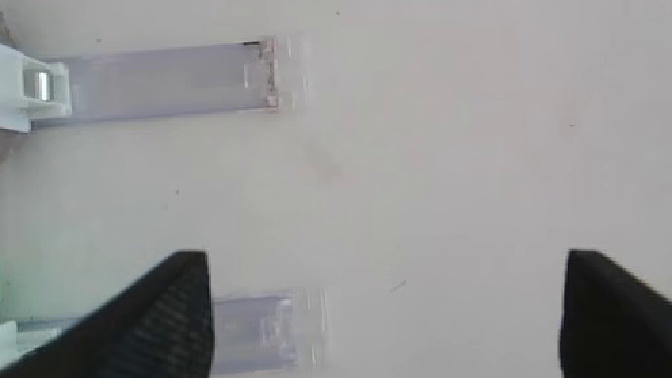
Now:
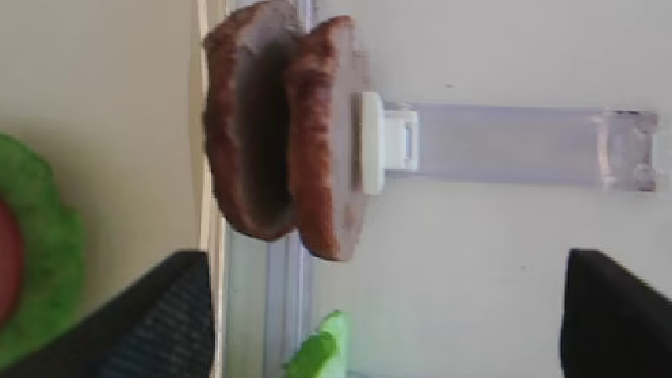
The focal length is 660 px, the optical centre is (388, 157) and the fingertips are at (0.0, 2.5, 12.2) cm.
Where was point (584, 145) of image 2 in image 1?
[218, 77]
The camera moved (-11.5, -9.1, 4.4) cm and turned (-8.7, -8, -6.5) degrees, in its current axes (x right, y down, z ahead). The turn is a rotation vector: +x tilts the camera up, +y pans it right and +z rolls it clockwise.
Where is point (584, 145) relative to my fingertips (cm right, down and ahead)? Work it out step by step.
Match in image 1: (218, 77)
Lens distortion: small
Corrected for the turn = (218, 77) rotated by (8.7, 8, 6.5) degrees = (325, -38)
Parallax in x = 325 - 584 = -259 px
Pixels from centre = 325 - 388 = -63 px
Depth = (focal length * move right - pixels from centre * move ahead) / parallax = (660 * (-11.5) - (-63) * 4.4) / (-259) = (-7590 - (-277.2)) / (-259) = -7312.8 / (-259) = 28.2 cm
Right of the camera = (x - centre x) * depth / focal length = (584 - 388) * 28.2 / 660 = 8.4 cm
Down from the camera = (y - centre y) * depth / focal length = (145 - 157) * 28.2 / 660 = -0.5 cm
Offset = (right, down, depth) - fingertips = (8.4, -0.5, 28.2) - (0.0, 2.5, 12.2) = (8.4, -3.0, 16.0) cm
Between the fingers? no
